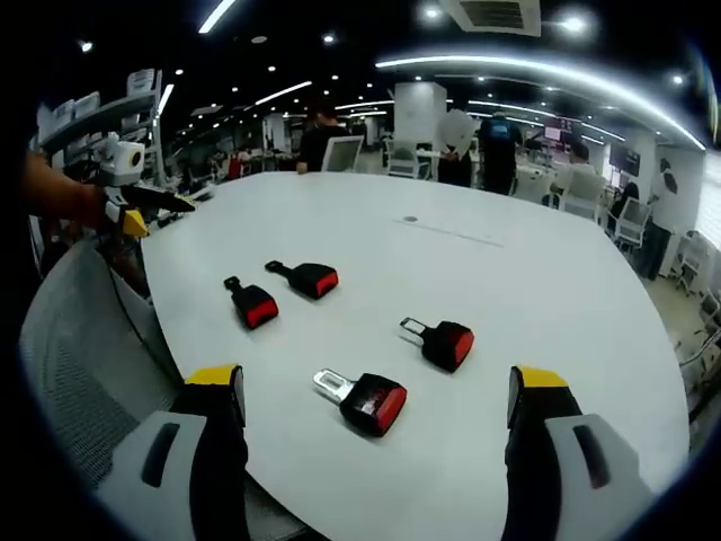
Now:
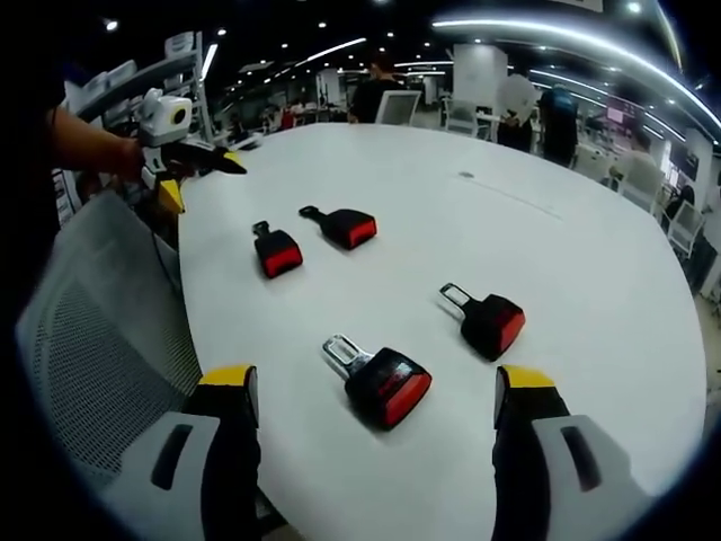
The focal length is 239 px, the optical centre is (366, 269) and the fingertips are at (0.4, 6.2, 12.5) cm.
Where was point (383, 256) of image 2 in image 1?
[347, 302]
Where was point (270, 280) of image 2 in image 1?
[252, 330]
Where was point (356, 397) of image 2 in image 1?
[349, 415]
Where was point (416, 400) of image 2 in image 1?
[397, 411]
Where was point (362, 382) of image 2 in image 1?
[352, 402]
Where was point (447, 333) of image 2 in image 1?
[411, 357]
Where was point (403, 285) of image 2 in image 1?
[368, 324]
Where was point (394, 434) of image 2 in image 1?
[385, 440]
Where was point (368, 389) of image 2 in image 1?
[359, 406]
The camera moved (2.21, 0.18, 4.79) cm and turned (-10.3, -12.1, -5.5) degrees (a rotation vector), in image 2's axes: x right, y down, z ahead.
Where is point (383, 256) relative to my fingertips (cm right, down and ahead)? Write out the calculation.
Same point in image 1: (347, 302)
Lens distortion: too large to triangulate
Depth by eye ≈ 29.5 cm
Right of the camera = (x - centre x) · depth / focal length = (383 - 366) · 29.5 / 239 = 2.1 cm
Down from the camera = (y - centre y) · depth / focal length = (256 - 269) · 29.5 / 239 = -1.6 cm
From the fingertips = (right, down, depth) - fingertips = (2.1, -1.6, 29.5) - (0.4, 6.2, 12.5) = (1.7, -7.8, 17.0) cm
Between the fingers? no
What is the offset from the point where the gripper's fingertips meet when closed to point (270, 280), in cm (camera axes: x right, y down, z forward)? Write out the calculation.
Same point in image 1: (252, 330)
Lens distortion: too large to triangulate
Depth by eye ≈ 27.5 cm
Right of the camera ≈ -11.7 cm
Down from the camera ≈ 1.3 cm
From the fingertips = (right, down, depth) - fingertips = (-11.7, 1.3, 27.5) - (0.4, 6.2, 12.5) = (-12.1, -4.9, 15.0) cm
Between the fingers? no
